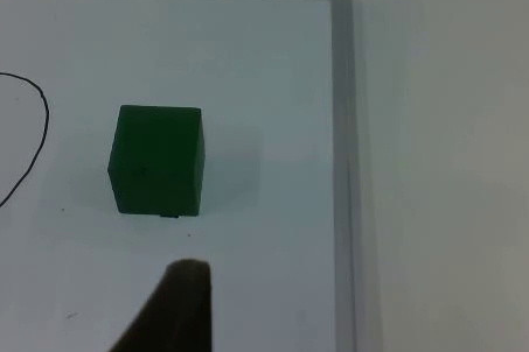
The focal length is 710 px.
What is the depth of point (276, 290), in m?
0.404
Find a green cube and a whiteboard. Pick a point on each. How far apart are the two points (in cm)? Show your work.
Green cube: pixel (155, 167), depth ≈ 40.2 cm
Whiteboard: pixel (39, 283), depth ≈ 41.2 cm
Gap in the image plane ≈ 9.6 cm
Depth gap = 41.2 − 40.2 = 1.0 cm
Straight-line distance = √(gap in the image plane² + depth gap²) = √(9.6² + 1.0²) = 9.7 cm
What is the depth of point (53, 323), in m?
0.396
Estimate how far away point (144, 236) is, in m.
0.431
